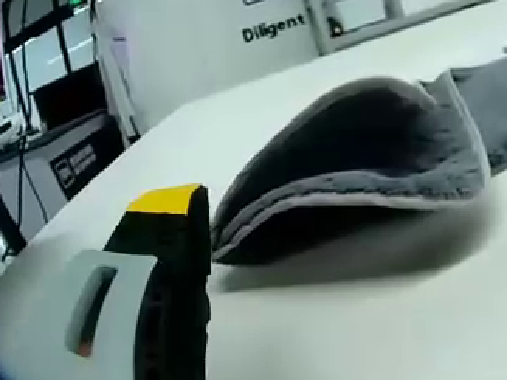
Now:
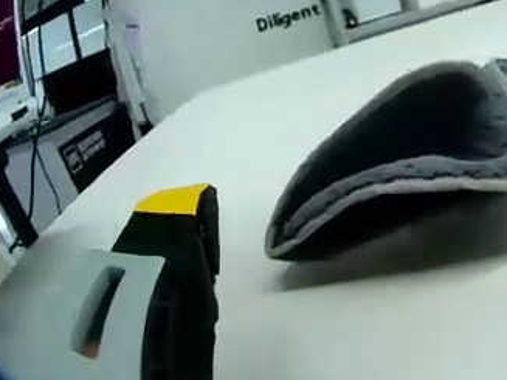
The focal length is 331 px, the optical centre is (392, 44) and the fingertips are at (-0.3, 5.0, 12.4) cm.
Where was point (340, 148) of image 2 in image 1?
[274, 159]
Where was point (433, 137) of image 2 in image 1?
[361, 151]
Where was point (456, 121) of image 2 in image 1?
[394, 134]
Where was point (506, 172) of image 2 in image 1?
[418, 190]
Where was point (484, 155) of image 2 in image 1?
[413, 170]
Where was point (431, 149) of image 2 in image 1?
[357, 163]
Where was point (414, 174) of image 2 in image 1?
[330, 188]
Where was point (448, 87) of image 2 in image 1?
[372, 104]
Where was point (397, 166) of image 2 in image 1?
[317, 180]
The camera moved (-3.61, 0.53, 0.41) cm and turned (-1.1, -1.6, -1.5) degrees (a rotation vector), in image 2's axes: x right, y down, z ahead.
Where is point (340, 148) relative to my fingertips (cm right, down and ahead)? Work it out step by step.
Match in image 1: (274, 159)
Lens distortion: too large to triangulate
Estimated depth ≈ 16.2 cm
Right of the camera ≈ -2.6 cm
Down from the camera ≈ 5.3 cm
Offset = (right, down, depth) - fingertips = (-2.6, 5.3, 16.2) - (-0.3, 5.0, 12.4) = (-2.3, 0.3, 3.8) cm
If I closed now, would that point be between the fingertips? no
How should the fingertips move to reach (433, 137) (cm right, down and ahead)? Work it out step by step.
Match in image 1: (361, 151)
Lens distortion: small
Without the rotation = (361, 151) rotated by (1.1, 1.6, 1.5) degrees = (368, 143)
Disparity in x = 368 - 433 = -65 px
Pixels from centre = 368 - 392 = -24 px
Depth = (focal length · move right - pixels from centre · move ahead) / disparity = (331 · (-3.61) - (-24) · 0.41) / (-65) = (-1194.91 - (-9.84)) / (-65) = -1185.07 / (-65) = 18.2 cm
Right of the camera ≈ 2.3 cm
Down from the camera ≈ 5.3 cm
Offset = (right, down, depth) - fingertips = (2.3, 5.3, 18.2) - (-0.3, 5.0, 12.4) = (2.6, 0.3, 5.8) cm
If I closed now, would that point be between the fingertips? no
